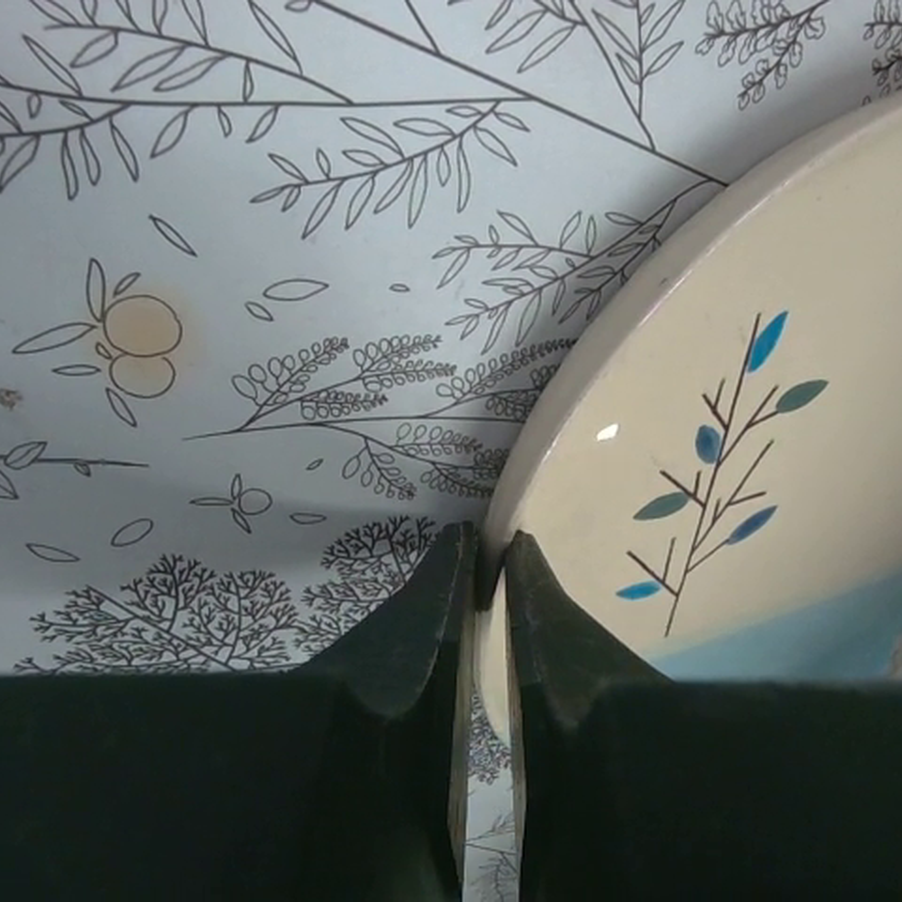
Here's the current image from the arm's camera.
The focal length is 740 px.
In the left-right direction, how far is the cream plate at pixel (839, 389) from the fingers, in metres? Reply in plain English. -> The side offset from the fingertips to the cream plate at pixel (839, 389) works out to 0.084 metres to the right.
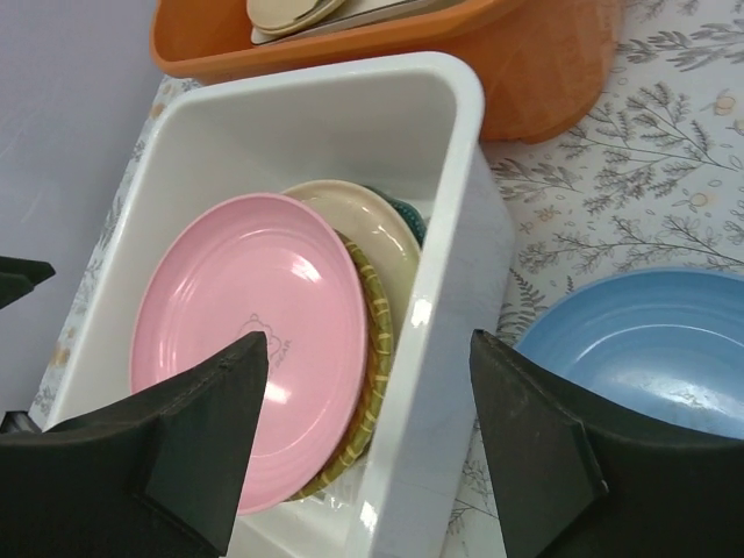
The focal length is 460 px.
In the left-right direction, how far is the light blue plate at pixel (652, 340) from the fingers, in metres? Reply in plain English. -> The side offset from the fingertips to the light blue plate at pixel (652, 340) works out to 0.173 metres to the right.
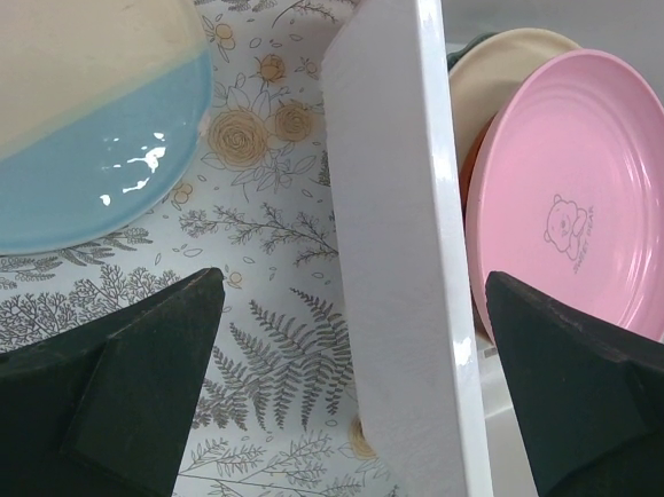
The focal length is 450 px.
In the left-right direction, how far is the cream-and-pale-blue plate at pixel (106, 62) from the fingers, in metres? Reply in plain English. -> The side offset from the fingertips to the cream-and-pale-blue plate at pixel (106, 62) works out to 0.150 metres to the left.
